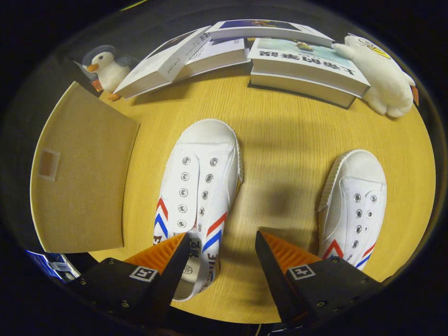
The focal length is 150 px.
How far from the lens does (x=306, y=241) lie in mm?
145

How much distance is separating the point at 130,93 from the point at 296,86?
0.29 m

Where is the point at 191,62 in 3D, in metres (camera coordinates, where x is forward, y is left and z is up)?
(0.196, 0.055, 0.209)

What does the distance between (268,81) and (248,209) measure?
0.685 ft

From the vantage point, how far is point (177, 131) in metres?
0.23

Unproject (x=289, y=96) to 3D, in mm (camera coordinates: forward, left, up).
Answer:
(202, -101, 132)

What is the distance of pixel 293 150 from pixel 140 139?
255mm

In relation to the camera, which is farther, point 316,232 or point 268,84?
point 268,84

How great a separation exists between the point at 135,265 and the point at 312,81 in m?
0.29

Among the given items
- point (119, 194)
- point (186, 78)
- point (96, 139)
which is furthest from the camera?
point (186, 78)

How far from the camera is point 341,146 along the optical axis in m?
0.16

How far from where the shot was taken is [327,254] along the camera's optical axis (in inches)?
3.79

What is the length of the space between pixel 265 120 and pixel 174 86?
8.47 inches

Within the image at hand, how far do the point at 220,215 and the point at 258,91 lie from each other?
22.0cm

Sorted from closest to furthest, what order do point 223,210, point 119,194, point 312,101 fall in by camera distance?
point 223,210, point 312,101, point 119,194

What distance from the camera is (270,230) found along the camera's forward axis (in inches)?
6.34

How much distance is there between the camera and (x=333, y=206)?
0.381 ft

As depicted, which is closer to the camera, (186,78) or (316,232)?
(316,232)

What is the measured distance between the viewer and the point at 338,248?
9.0 cm

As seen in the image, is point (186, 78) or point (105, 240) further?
point (186, 78)

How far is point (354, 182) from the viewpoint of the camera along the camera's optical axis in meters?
0.11

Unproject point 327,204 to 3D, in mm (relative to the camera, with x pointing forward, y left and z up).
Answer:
(123, -104, -41)

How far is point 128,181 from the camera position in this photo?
0.766ft
